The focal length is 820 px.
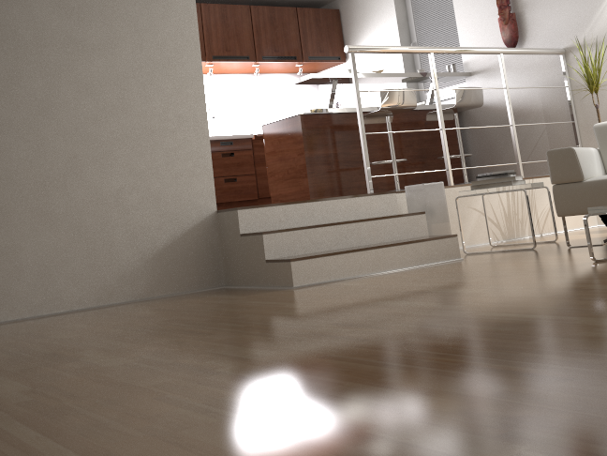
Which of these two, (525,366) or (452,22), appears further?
(452,22)

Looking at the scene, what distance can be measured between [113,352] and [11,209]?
1.85 m

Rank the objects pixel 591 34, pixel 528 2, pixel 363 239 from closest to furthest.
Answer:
1. pixel 363 239
2. pixel 591 34
3. pixel 528 2

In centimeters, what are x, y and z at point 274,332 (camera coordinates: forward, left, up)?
(284, 10, -34)

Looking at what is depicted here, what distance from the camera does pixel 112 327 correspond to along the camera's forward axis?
3.53 meters

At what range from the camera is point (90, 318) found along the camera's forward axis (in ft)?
13.2

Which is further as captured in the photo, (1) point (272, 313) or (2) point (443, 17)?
(2) point (443, 17)

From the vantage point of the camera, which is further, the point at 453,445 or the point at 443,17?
the point at 443,17

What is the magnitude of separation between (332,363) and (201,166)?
2.97 meters

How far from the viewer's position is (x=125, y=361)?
2573 millimetres

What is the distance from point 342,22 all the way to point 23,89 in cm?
564

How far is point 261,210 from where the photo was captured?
16.1ft

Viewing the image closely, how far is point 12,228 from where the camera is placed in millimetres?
4335

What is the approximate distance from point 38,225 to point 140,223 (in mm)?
581

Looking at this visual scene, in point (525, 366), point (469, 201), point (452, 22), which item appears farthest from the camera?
point (452, 22)

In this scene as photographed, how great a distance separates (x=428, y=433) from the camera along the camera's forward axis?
4.75ft

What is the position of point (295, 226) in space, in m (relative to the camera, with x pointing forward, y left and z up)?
(5.03, 0.05, 0.01)

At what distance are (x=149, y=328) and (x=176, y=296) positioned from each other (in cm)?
137

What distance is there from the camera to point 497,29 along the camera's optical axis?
752cm

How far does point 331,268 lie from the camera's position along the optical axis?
454 centimetres

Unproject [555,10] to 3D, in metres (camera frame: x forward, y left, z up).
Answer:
(6.97, -2.18, 1.85)

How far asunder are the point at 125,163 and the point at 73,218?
0.43 metres

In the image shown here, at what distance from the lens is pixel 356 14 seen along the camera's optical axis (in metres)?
9.17
